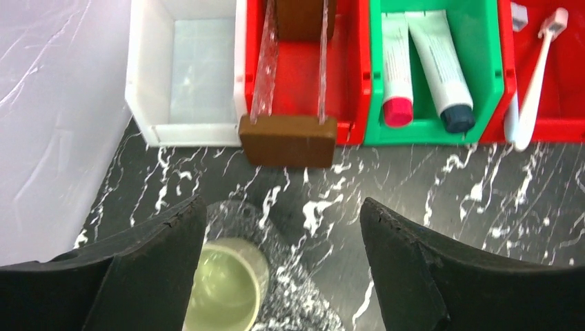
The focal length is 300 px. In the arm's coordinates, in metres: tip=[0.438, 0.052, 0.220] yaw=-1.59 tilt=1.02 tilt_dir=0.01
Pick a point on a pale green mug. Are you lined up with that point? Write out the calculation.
Pale green mug: pixel (230, 281)
Where the gripper would land if it went straight down: (293, 207)
Gap right in the picture: about -0.072 m
Gap up in the picture: about -0.082 m
Picture right, in the arm's axes = (cos(yaw), sin(yaw)) = (cos(-1.59), sin(-1.59)) = (-0.019, -1.000)
Picture up, in the arm's axes = (-sin(yaw), cos(yaw)) = (1.000, -0.019)
Move = gap right * picture right + gap up * picture up = -0.072 * (-0.019, -1.000) + (-0.082) * (1.000, -0.019) = (-0.081, 0.074) m
Goal = tip + move = (0.438, 0.052) + (-0.081, 0.074) = (0.357, 0.126) m
Distance to move = sqrt((-0.081)^2 + 0.074^2) = 0.110 m
Lined up (within 0.02 m)? 0.110 >= 0.02, so no
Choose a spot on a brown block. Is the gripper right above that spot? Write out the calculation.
Brown block: pixel (287, 141)
Where the gripper would land if it went straight down: (293, 207)
Gap right in the picture: about -0.001 m
Gap up in the picture: about 0.052 m
Picture right, in the arm's axes = (cos(yaw), sin(yaw)) = (cos(-1.59), sin(-1.59)) = (-0.019, -1.000)
Picture up, in the arm's axes = (-sin(yaw), cos(yaw)) = (1.000, -0.019)
Move = gap right * picture right + gap up * picture up = -0.001 * (-0.019, -1.000) + 0.052 * (1.000, -0.019) = (0.052, 0.000) m
Goal = tip + move = (0.438, 0.052) + (0.052, 0.000) = (0.490, 0.052) m
Distance to move = sqrt(0.052^2 + 0.000^2) = 0.052 m
Lined up (within 0.02 m)? 0.052 >= 0.02, so no
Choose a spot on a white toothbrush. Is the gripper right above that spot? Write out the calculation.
White toothbrush: pixel (553, 27)
Where the gripper would land if it went straight down: (293, 207)
Gap right in the picture: about 0.290 m
Gap up in the picture: about 0.197 m
Picture right, in the arm's axes = (cos(yaw), sin(yaw)) = (cos(-1.59), sin(-1.59)) = (-0.019, -1.000)
Picture up, in the arm's axes = (-sin(yaw), cos(yaw)) = (1.000, -0.019)
Move = gap right * picture right + gap up * picture up = 0.290 * (-0.019, -1.000) + 0.197 * (1.000, -0.019) = (0.191, -0.294) m
Goal = tip + move = (0.438, 0.052) + (0.191, -0.294) = (0.629, -0.242) m
Distance to move = sqrt(0.191^2 + (-0.294)^2) = 0.351 m
Lined up (within 0.02 m)? 0.351 >= 0.02, so no
